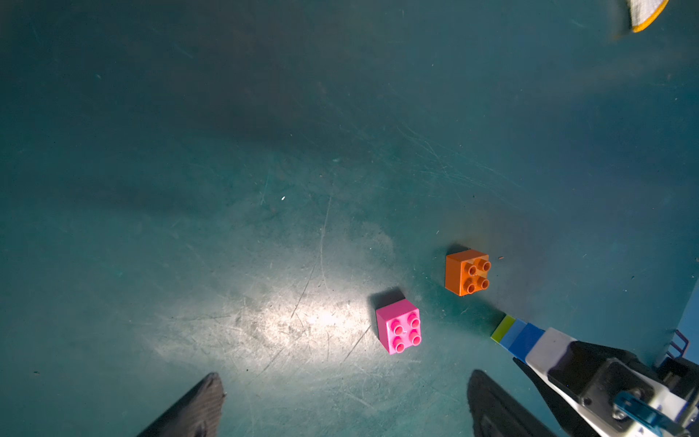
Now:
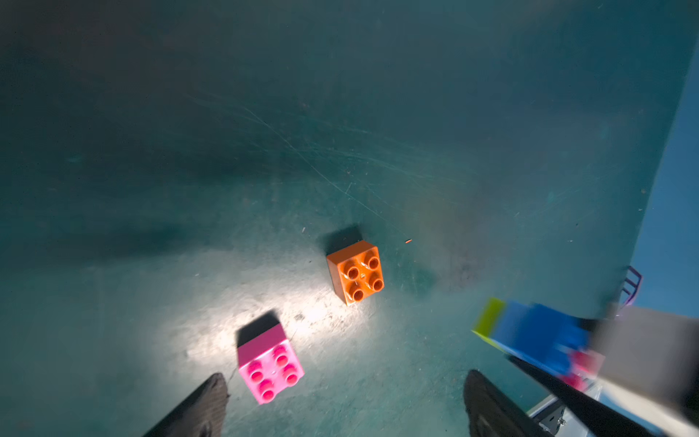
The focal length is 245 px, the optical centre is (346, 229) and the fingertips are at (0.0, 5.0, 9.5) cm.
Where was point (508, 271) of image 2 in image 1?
[566, 304]
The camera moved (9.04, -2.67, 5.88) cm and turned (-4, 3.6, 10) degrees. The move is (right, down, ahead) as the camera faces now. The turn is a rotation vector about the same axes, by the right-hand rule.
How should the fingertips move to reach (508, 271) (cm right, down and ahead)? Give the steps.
In image 1: (566, 304)
Lens distortion: small
Corrected for the turn = (566, 304) rotated by (4, -3.6, -10) degrees = (545, 247)
Disparity in x = 545 - 508 = 37 px
Pixels from centre = 545 - 346 = 199 px
Depth = (focal length · move right - pixels from centre · move ahead) / disparity = (245 · 9.04 - 199 · 5.88) / 37 = (2214.8 - 1170.12) / 37 = 1044.68 / 37 = 28.2 cm
Right of the camera ≈ 18.8 cm
Down from the camera ≈ 4.5 cm
Offset = (right, down, depth) - fingertips = (18.8, 4.5, 28.2) - (0.0, 5.0, 9.5) = (18.8, -0.5, 18.7) cm
Would the fingertips close on that exact spot? no
